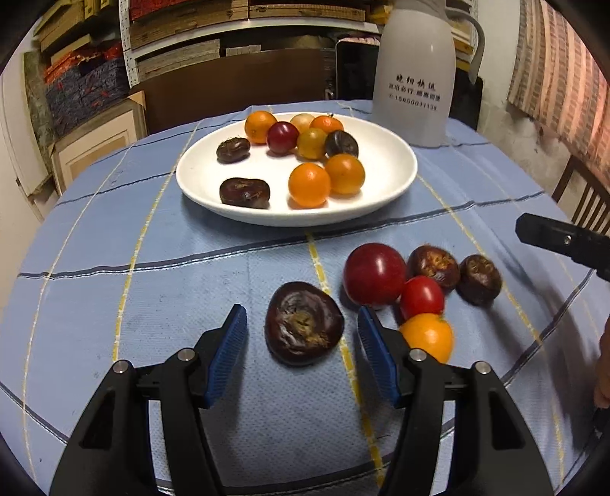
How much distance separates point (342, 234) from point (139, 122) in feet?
3.480

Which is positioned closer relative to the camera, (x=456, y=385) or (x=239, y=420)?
(x=456, y=385)

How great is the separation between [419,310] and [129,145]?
1.932ft

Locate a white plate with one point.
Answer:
[207,190]

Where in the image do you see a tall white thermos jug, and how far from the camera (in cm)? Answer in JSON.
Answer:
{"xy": [413, 76], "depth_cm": 24.2}

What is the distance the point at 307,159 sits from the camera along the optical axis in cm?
26.0

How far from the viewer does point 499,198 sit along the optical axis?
23.2cm

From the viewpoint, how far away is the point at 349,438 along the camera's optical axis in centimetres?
9.1

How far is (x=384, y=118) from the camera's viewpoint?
12.74 inches

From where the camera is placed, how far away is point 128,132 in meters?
0.727

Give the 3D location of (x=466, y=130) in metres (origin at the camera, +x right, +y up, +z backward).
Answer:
(0.379, 0.278, -0.386)

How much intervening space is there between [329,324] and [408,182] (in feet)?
0.436

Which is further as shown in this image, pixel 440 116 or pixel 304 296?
pixel 440 116

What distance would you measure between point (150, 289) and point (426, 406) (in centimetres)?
18.6

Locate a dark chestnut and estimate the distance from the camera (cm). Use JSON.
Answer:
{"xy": [304, 324], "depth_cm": 11.3}

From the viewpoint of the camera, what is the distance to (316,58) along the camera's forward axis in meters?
0.789

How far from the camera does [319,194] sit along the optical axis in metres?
0.181

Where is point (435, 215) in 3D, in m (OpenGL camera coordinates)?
(0.135, 0.036, -0.206)

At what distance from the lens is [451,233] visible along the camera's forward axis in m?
0.189

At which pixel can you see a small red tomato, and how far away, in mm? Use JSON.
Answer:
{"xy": [421, 297], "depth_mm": 118}

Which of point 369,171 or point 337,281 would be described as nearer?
point 337,281

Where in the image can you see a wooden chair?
[563, 181]

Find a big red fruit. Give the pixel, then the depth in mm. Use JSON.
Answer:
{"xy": [375, 272], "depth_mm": 121}
